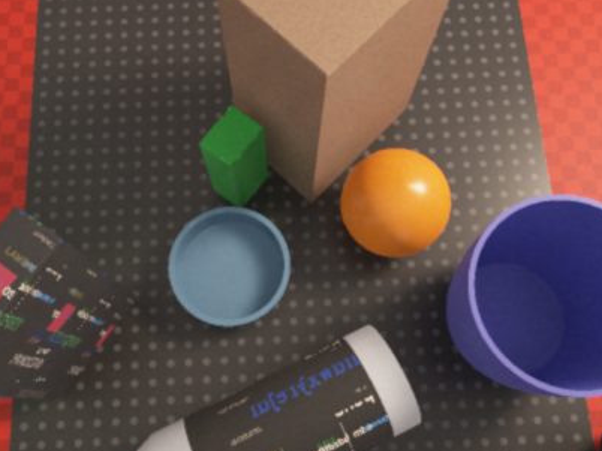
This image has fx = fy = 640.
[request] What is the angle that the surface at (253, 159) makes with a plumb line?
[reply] 0°.
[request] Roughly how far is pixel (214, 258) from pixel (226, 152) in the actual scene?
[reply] 3.1in.
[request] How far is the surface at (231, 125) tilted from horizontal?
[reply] 0°.
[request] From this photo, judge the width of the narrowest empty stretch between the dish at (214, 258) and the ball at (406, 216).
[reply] 1.3in.
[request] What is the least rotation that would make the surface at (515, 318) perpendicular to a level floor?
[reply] 90°.
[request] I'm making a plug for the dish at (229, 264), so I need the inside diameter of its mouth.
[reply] 2.4in.
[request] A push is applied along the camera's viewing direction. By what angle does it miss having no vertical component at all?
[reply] 74°.
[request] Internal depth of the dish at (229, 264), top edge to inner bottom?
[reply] 0.6in.
